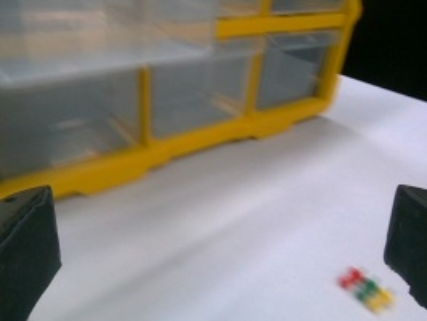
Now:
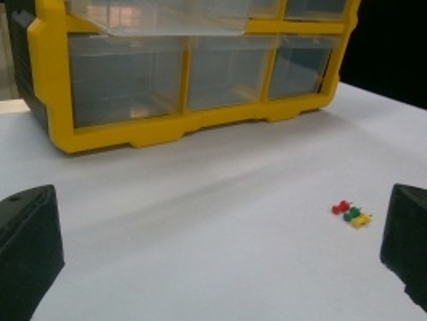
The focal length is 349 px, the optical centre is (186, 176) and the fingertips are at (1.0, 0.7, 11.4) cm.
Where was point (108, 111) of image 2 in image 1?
[43, 153]
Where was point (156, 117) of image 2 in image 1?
[111, 153]
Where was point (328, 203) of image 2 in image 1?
[334, 271]
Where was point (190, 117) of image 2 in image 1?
[155, 149]
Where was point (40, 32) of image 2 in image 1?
out of view
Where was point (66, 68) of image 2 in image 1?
out of view
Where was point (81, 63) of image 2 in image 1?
out of view
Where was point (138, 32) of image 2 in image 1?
[50, 74]
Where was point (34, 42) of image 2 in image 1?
out of view
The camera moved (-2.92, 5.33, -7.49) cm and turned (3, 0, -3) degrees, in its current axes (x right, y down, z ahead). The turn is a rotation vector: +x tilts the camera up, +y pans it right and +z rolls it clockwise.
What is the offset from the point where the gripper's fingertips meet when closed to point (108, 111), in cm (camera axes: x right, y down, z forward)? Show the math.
Match in image 1: (43, 153)
Lens distortion: small
Corrected for the turn = (43, 153) rotated by (-3, 0, 3) degrees = (44, 164)
Shift in x = 44 - 108 = -64 px
Pixels from centre = 44 - 186 = -142 px
Depth = (focal length * move right - pixels from centre * move ahead) / shift = (349 * (-2.92) - (-142) * (-7.49)) / (-64) = (-1019.08 - 1063.58) / (-64) = -2082.66 / (-64) = 32.5 cm
Right of the camera = (x - centre x) * depth / focal length = (108 - 186) * 32.5 / 349 = -7.3 cm
Down from the camera = (y - centre y) * depth / focal length = (111 - 176) * 32.5 / 349 = -6.1 cm
Offset = (right, down, depth) - fingertips = (-7.3, -6.1, 32.5) - (1.0, 0.7, 11.4) = (-8.3, -6.8, 21.1) cm
Between the fingers? no
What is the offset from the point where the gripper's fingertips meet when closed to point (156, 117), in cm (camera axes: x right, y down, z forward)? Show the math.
Match in image 1: (111, 153)
Lens distortion: small
Corrected for the turn = (111, 153) rotated by (-3, 0, 3) degrees = (112, 167)
Shift in y = 167 - 117 = 50 px
Pixels from centre = 167 - 176 = -9 px
Depth = (focal length * move down - pixels from centre * move ahead) / shift = (349 * 5.33 - (-9) * (-7.49)) / 50 = (1860.17 - 67.41) / 50 = 1792.76 / 50 = 35.9 cm
Right of the camera = (x - centre x) * depth / focal length = (156 - 186) * 35.9 / 349 = -3.1 cm
Down from the camera = (y - centre y) * depth / focal length = (117 - 176) * 35.9 / 349 = -6.1 cm
Offset = (right, down, depth) - fingertips = (-3.1, -6.1, 35.9) - (1.0, 0.7, 11.4) = (-4.1, -6.8, 24.5) cm
Between the fingers? no
